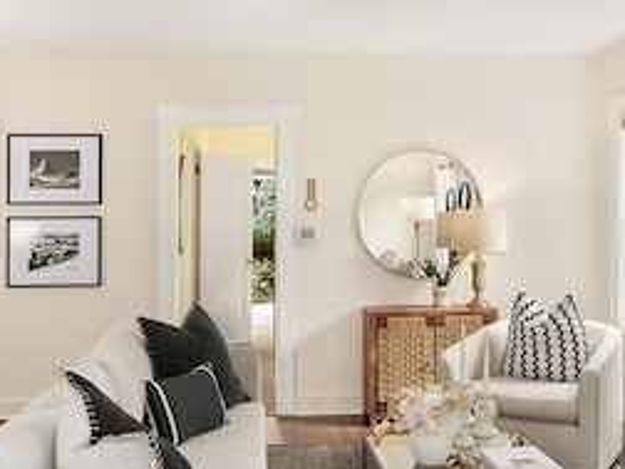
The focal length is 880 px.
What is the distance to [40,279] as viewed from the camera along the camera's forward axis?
5.82 m

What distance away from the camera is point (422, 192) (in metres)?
6.01

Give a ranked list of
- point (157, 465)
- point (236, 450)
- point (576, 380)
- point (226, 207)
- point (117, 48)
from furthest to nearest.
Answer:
point (226, 207)
point (117, 48)
point (576, 380)
point (236, 450)
point (157, 465)

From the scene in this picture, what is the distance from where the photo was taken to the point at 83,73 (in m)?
5.89

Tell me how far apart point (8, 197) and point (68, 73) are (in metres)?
0.90

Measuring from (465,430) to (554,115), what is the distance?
3410 mm

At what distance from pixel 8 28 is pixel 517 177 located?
3.36 metres

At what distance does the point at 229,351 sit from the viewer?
4361mm

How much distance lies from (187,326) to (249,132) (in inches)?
214

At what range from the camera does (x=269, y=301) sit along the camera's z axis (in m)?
11.3

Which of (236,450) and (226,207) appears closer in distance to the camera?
(236,450)

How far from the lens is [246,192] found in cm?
771

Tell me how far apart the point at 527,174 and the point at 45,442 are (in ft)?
15.0

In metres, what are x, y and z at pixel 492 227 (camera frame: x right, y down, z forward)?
(1.12, -0.04, 5.56)

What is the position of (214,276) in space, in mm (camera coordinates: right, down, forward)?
(-817, 362, 7352)

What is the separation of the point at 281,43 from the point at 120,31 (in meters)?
1.00

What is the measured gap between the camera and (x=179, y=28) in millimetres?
5238

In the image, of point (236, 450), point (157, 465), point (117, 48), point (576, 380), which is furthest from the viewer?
point (117, 48)

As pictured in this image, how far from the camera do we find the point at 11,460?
1.92 m

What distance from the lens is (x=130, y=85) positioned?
5.91m

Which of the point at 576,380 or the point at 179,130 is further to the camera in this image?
the point at 179,130

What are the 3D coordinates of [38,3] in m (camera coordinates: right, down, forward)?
(-1.43, -1.19, 4.70)

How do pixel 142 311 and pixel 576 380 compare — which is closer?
pixel 576 380
